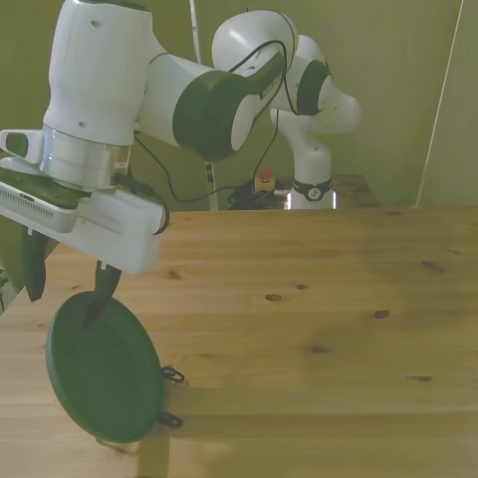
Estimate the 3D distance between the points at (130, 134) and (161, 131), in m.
0.04
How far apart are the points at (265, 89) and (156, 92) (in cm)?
14.1
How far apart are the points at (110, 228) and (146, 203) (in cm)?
4.7
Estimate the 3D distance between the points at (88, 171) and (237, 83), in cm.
17.6
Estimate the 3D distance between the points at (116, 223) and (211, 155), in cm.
12.5
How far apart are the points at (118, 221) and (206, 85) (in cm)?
16.5
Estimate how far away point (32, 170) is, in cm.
39.9
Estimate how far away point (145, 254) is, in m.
0.40
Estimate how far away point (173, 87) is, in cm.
40.1
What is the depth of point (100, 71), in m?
0.34
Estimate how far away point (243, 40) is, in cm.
55.0
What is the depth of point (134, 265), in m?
0.40
